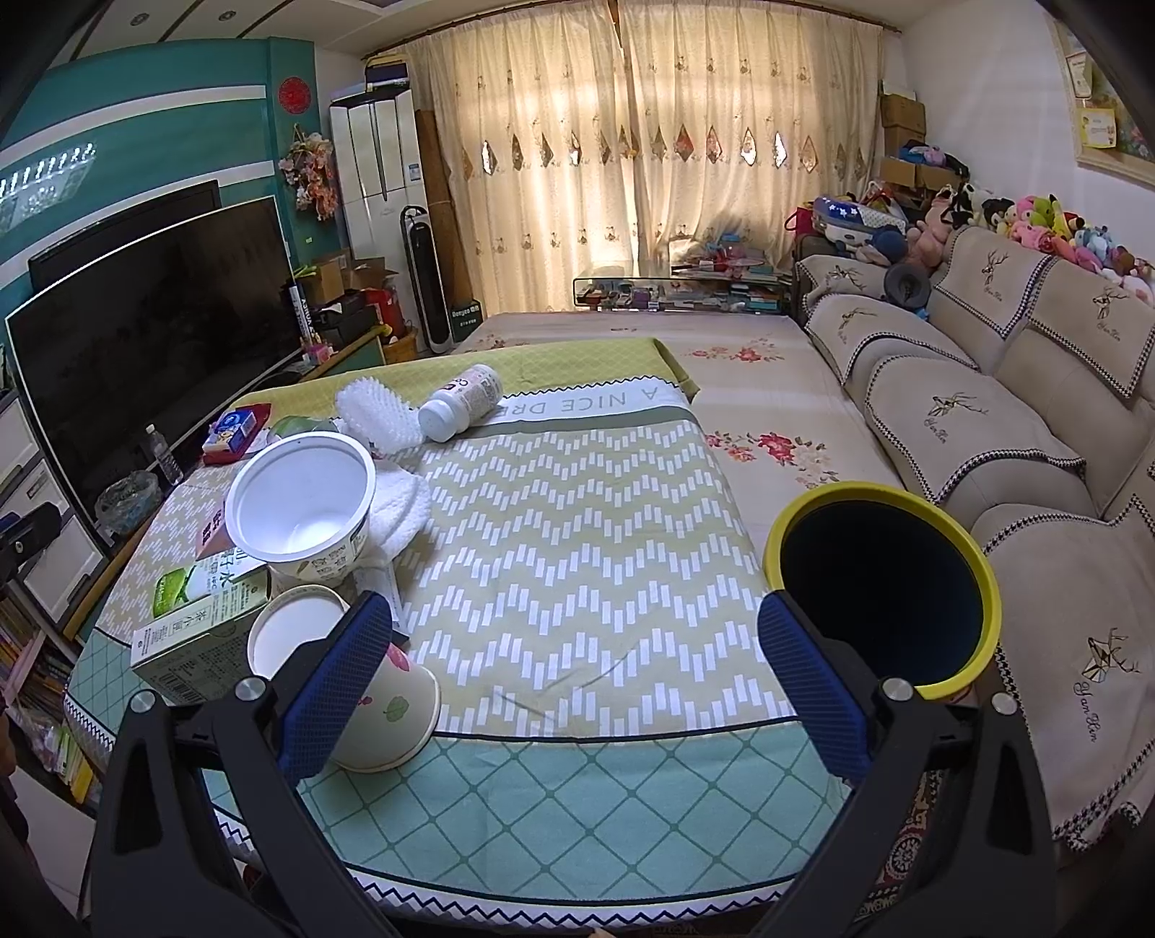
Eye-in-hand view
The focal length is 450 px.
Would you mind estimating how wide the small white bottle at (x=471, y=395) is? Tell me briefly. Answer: 4.4 cm or so.
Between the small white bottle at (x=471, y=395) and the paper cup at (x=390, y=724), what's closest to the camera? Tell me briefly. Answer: It's the paper cup.
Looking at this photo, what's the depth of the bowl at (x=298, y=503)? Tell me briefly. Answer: Maybe 22.9 cm.
